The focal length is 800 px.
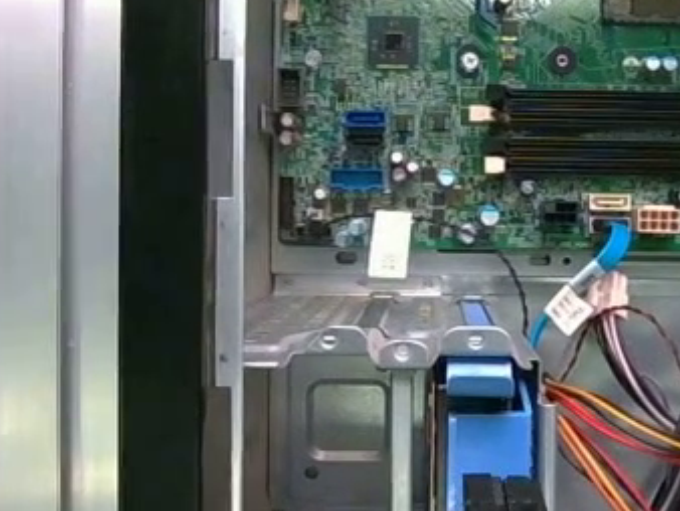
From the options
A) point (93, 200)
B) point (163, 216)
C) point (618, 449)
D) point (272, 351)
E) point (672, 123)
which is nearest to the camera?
point (163, 216)

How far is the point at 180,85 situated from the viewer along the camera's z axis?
0.603ft

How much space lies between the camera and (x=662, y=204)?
1.048ft

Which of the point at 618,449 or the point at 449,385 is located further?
the point at 618,449

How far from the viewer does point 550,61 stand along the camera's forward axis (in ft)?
1.06

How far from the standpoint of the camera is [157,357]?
0.619 feet

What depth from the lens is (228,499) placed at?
19.5 cm

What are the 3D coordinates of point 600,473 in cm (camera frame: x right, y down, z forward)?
(9.3, 7.8, 27.9)

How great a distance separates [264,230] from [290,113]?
0.159ft

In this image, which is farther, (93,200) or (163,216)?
(93,200)

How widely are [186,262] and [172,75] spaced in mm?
42

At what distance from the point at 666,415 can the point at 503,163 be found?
0.12 meters

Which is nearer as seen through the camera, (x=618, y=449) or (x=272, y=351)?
(x=272, y=351)

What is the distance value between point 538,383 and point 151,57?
12.4cm

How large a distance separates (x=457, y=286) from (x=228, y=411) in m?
0.17

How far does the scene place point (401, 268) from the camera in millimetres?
273

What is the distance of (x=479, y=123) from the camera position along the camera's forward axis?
32.6 centimetres

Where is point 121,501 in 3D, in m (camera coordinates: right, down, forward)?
(-0.049, 0.056, 0.192)

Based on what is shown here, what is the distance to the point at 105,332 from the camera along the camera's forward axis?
0.37 meters

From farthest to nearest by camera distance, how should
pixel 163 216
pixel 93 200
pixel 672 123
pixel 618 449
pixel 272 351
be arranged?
pixel 93 200, pixel 618 449, pixel 672 123, pixel 272 351, pixel 163 216

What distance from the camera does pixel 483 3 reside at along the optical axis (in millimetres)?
323

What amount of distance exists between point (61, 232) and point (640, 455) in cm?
27.3

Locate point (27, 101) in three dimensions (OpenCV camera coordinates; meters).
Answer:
(-0.138, -0.069, 0.370)
